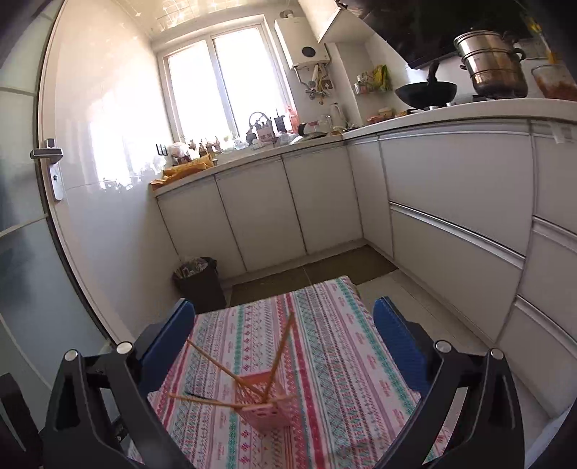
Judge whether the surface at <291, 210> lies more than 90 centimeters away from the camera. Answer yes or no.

Yes.

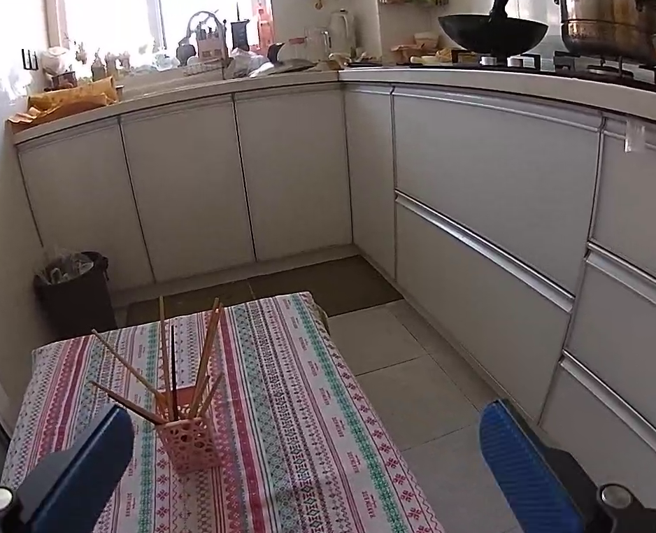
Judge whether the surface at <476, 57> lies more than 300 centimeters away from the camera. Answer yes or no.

No.

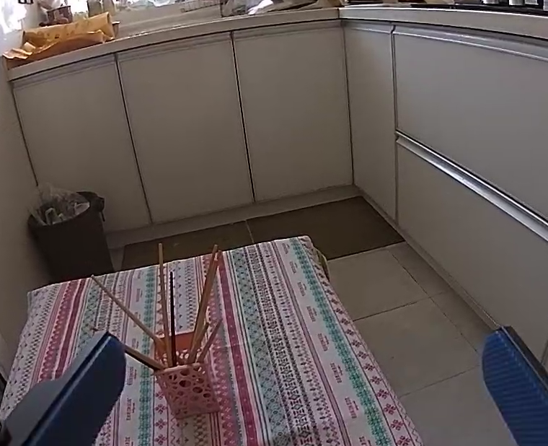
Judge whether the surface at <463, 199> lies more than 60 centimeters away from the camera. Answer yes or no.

Yes.

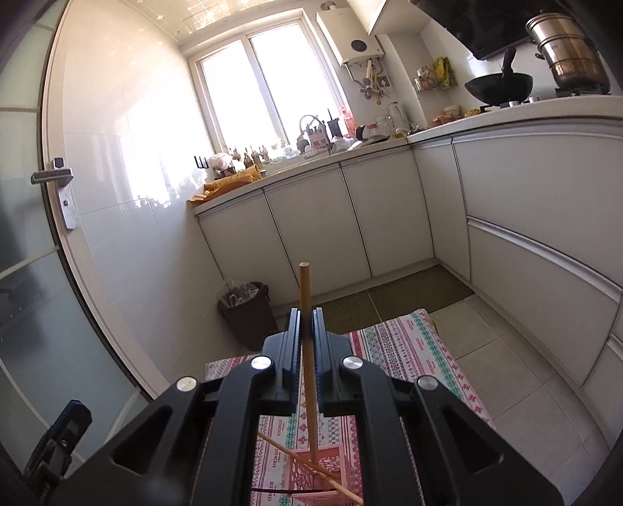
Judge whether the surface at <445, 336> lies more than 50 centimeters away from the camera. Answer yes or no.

Yes.

